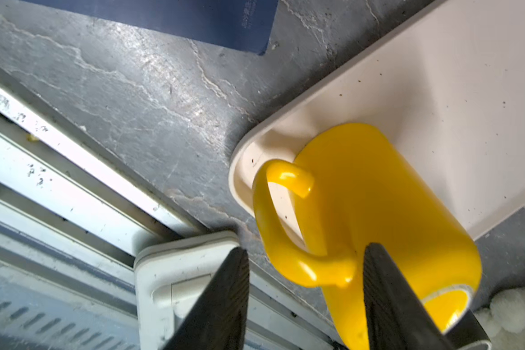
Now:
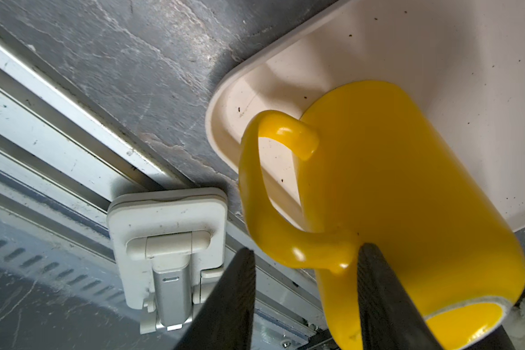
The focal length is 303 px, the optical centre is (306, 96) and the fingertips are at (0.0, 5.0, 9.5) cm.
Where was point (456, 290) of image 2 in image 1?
[430, 282]
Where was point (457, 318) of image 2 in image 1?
[435, 306]
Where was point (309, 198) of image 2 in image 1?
[309, 229]
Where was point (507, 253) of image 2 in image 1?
[464, 248]
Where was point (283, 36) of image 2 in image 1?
[292, 101]
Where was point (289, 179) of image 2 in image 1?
[291, 216]
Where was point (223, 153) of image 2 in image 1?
[240, 198]
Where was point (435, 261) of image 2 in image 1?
[413, 261]
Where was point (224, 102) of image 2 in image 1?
[241, 156]
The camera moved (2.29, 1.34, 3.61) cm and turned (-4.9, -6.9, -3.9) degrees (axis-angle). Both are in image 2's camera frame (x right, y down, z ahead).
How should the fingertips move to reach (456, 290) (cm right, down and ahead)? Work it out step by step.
Match in image 1: (430, 282)
Lens distortion: small, but non-square pixels can throw off triangulation
Estimated depth ≈ 9.3 cm
Right of the camera ≈ 4.6 cm
Down from the camera ≈ 5.6 cm
Offset = (right, down, depth) - fingertips = (4.6, 5.6, 9.3) - (0.0, 5.0, 9.5) = (4.6, 0.6, -0.2) cm
Between the fingers? maybe
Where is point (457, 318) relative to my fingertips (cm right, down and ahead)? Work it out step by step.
Match in image 1: (435, 306)
Lens distortion: small
Corrected for the turn = (435, 306) rotated by (4.9, 6.9, 3.9) degrees = (458, 289)
Disparity in y = 289 - 318 = -29 px
Pixels from centre = 289 - 96 = 193 px
Depth = (focal length * move down - pixels from centre * move ahead) / disparity = (303 * 1.34 - 193 * 3.61) / (-29) = (406.02 - 696.73) / (-29) = -290.71 / (-29) = 10.0 cm
Right of the camera ≈ 5.0 cm
Down from the camera ≈ 6.9 cm
Offset = (right, down, depth) - fingertips = (5.0, 6.9, 10.0) - (0.0, 5.0, 9.5) = (5.0, 1.9, 0.5) cm
Between the fingers? no
